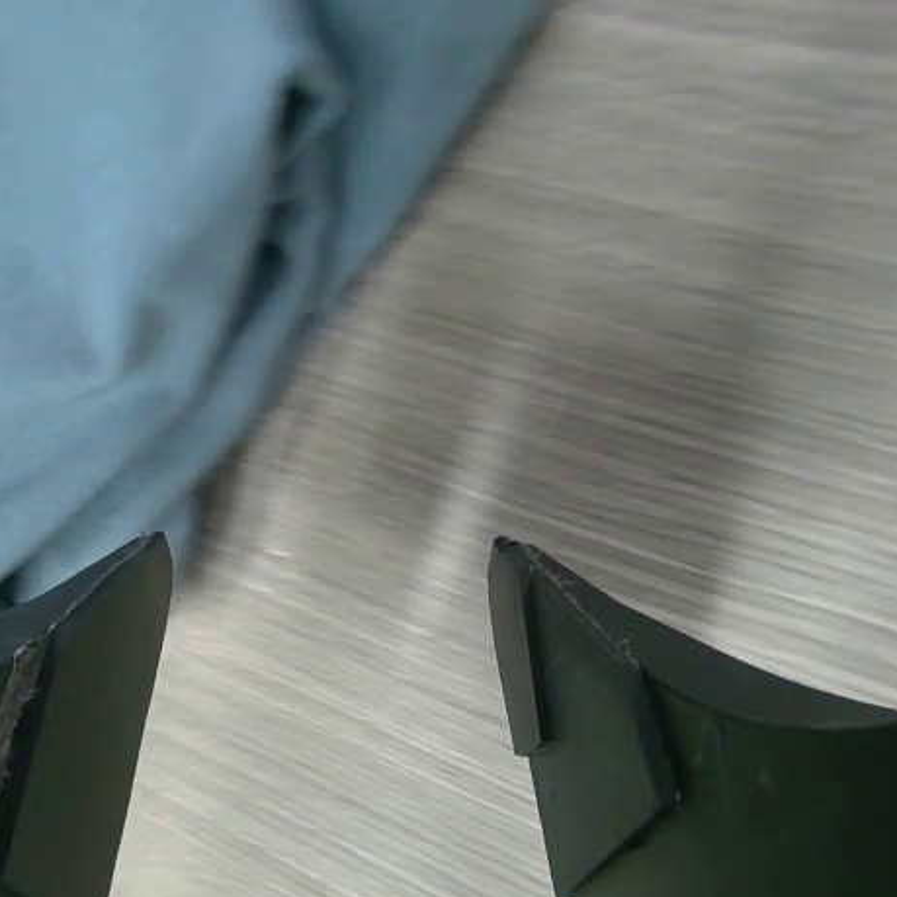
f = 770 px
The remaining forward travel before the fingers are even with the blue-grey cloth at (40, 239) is 5.4 centimeters.
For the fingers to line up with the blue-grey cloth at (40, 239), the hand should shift 6.0 centimeters left.
